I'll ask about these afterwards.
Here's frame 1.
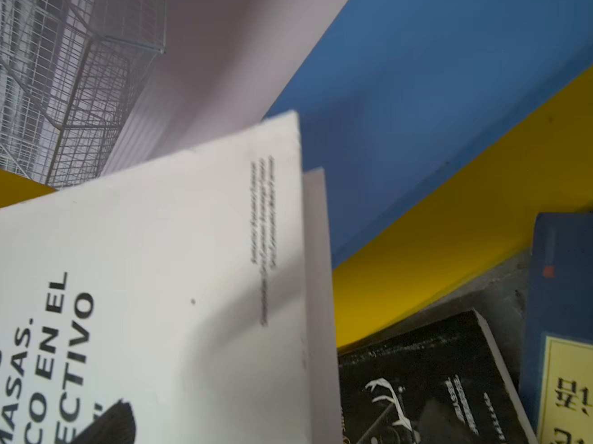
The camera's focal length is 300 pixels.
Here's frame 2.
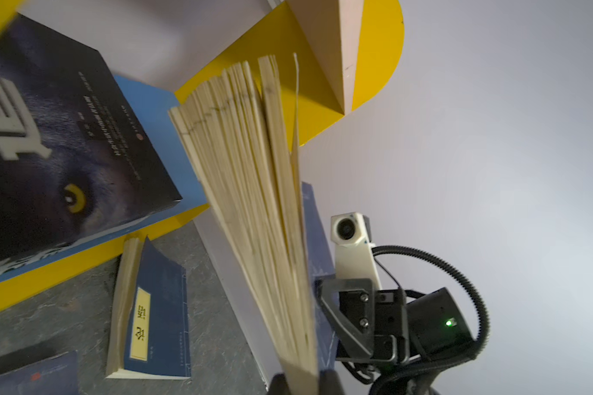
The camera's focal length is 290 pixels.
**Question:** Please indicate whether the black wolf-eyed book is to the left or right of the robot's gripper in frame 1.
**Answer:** right

